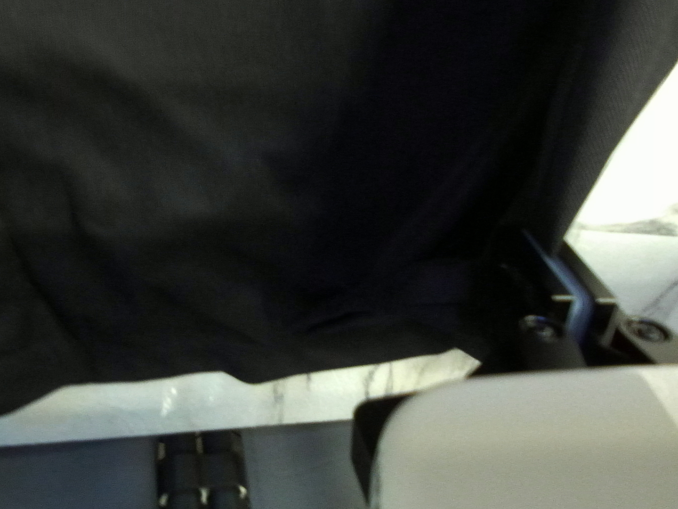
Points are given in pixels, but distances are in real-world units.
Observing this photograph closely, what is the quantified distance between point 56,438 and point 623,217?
310mm

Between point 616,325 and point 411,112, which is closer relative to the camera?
point 616,325

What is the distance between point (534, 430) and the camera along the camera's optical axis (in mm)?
70

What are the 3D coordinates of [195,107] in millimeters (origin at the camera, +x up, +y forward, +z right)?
(47, 162, -46)

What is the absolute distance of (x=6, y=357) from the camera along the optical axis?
0.190 metres

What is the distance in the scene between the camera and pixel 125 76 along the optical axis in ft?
0.494

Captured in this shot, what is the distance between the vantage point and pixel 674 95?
8.71 inches

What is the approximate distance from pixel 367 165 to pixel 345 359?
0.377 ft

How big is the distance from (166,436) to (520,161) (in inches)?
9.12

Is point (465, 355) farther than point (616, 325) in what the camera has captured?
Yes

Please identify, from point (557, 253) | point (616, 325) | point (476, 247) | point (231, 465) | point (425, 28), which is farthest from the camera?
point (231, 465)

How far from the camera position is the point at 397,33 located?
0.167m

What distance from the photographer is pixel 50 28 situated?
137 millimetres

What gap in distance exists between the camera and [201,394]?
10.35 inches

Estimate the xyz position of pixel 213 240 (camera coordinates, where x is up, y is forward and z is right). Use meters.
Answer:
(0.006, 0.195, -0.049)

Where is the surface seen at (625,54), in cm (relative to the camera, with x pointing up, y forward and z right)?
(4.5, 11.9, 6.4)

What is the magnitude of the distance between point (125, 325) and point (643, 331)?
0.601 feet

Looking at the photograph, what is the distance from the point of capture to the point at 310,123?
17.7 centimetres

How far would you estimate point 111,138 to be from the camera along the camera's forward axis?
0.527ft

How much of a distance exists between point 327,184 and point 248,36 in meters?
0.061

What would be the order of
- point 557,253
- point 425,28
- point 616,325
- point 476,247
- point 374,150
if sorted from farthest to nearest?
point 476,247 → point 374,150 → point 425,28 → point 557,253 → point 616,325

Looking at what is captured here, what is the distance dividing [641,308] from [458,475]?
1.033 ft

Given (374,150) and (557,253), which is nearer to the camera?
(557,253)
